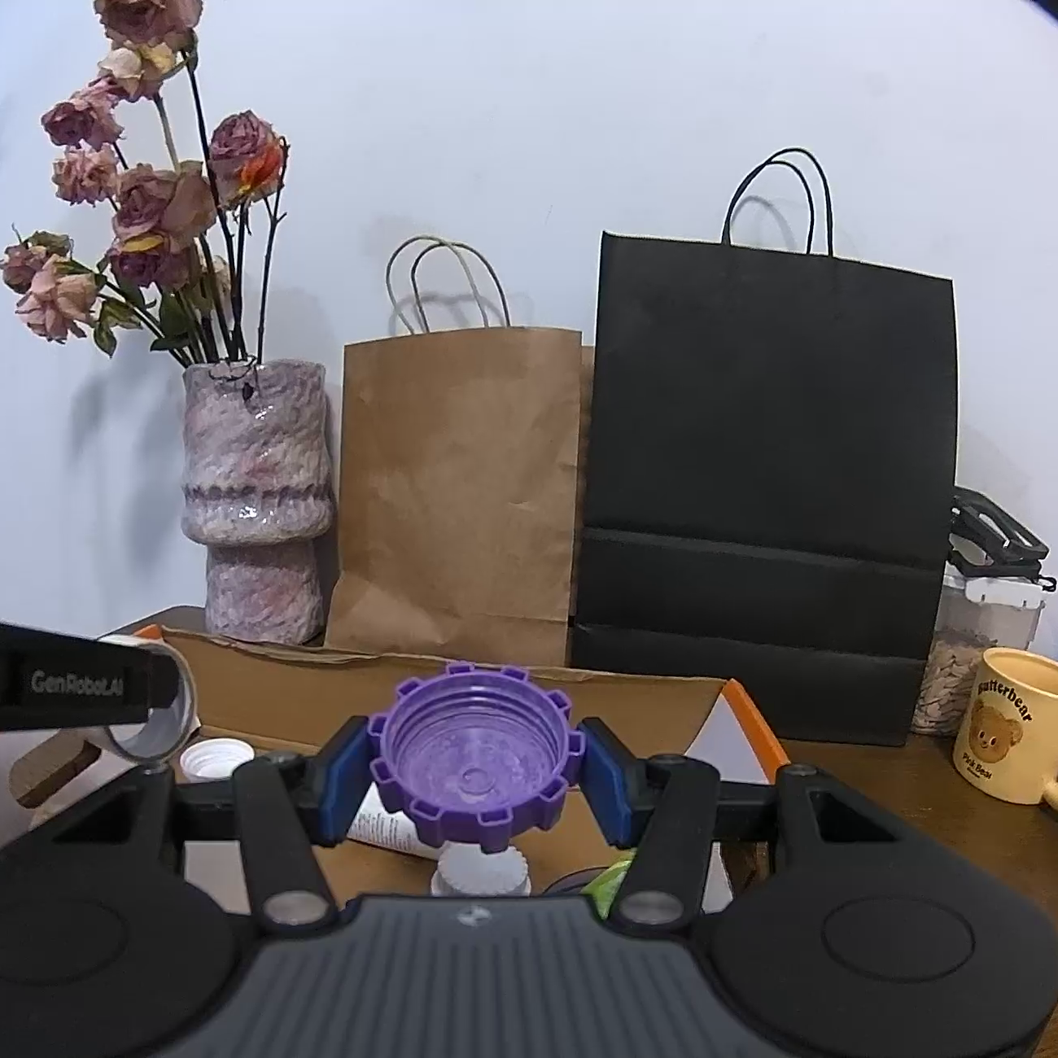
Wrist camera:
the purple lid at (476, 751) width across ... 0.047 m
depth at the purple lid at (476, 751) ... 0.144 m
